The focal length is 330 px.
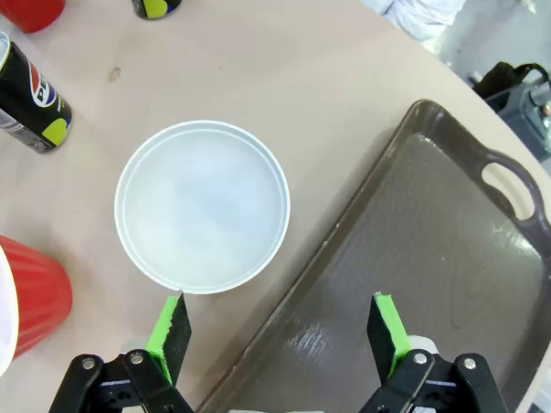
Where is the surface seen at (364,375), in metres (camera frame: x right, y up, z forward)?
(0.073, -0.138, 0.241)

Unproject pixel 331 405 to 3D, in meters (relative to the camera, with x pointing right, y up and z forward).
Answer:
(0.045, -0.161, 0.234)

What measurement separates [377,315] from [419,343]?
0.074 feet

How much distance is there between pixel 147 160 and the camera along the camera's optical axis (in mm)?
218

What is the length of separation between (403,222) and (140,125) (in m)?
0.238

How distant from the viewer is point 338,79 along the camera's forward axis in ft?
0.956

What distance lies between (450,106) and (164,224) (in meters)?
0.300

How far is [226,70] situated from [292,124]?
79mm

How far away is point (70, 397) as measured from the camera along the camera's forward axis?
0.218ft

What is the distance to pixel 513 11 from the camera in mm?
1502

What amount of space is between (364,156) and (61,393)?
0.884ft

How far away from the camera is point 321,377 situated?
23.7cm

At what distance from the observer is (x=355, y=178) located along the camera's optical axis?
0.275 m

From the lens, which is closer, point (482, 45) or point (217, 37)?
point (217, 37)

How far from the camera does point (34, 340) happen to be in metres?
0.158

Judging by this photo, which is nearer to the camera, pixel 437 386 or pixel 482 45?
pixel 437 386

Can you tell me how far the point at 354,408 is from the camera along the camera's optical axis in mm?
235

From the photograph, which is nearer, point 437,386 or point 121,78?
point 437,386

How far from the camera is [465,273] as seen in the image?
269mm

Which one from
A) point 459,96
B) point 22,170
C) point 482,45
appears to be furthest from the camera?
point 482,45

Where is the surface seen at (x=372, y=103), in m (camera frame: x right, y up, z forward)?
(0.090, 0.096, 0.291)

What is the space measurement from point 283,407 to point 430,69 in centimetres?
35.6

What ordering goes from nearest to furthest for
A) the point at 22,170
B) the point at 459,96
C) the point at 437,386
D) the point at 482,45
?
1. the point at 437,386
2. the point at 22,170
3. the point at 459,96
4. the point at 482,45
